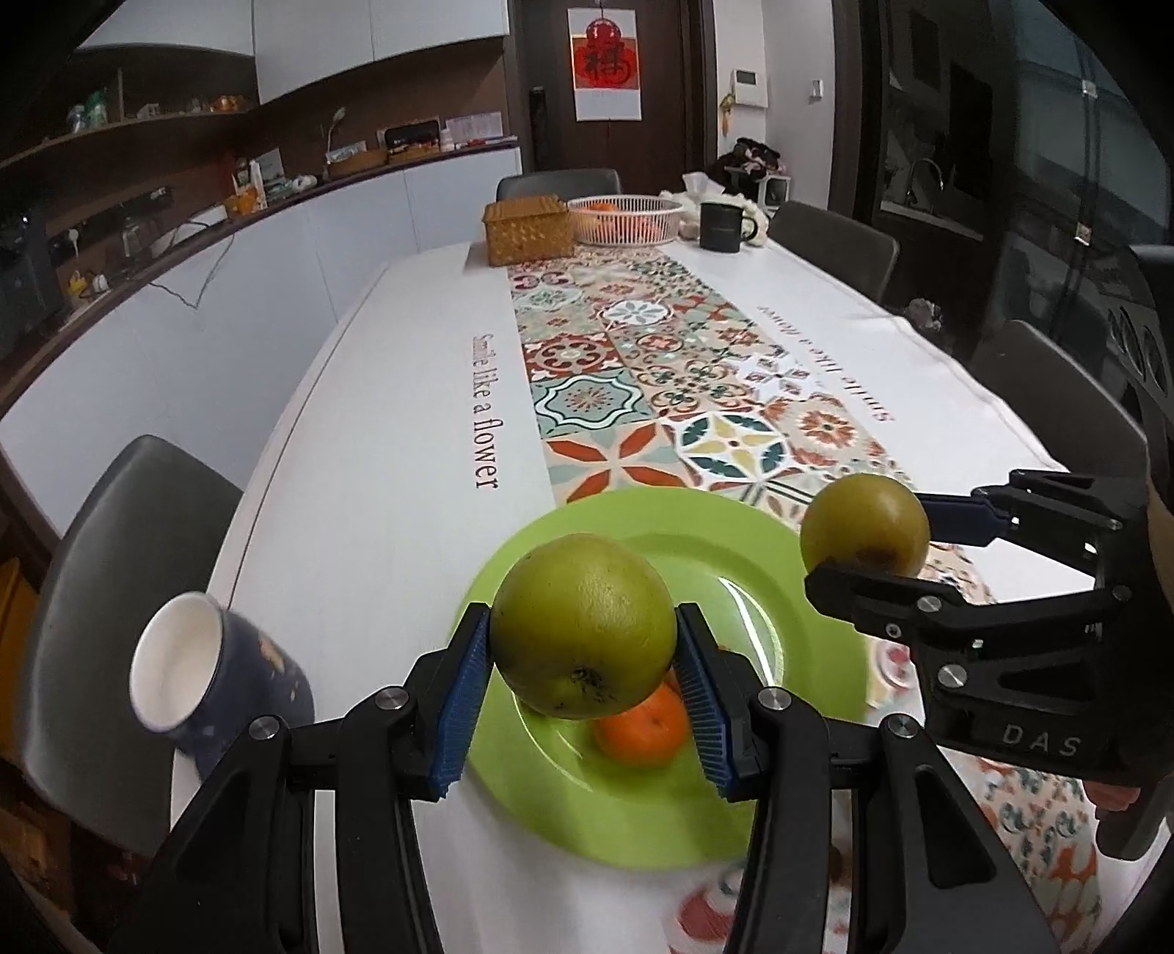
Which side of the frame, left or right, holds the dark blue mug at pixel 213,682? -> Left
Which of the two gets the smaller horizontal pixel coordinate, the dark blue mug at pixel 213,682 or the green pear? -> The dark blue mug
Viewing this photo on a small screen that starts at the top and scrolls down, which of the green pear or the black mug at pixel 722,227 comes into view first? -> The black mug
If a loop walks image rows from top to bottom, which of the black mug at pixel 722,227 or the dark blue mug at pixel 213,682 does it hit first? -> The black mug
